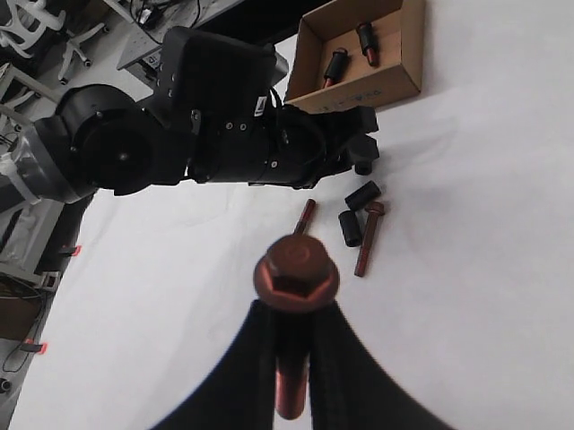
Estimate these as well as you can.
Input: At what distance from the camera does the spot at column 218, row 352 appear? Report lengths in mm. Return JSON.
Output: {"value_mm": 490}
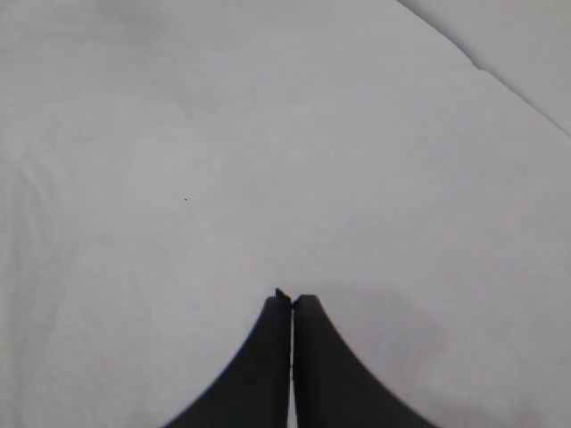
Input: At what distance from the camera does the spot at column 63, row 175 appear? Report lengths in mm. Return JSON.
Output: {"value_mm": 290}
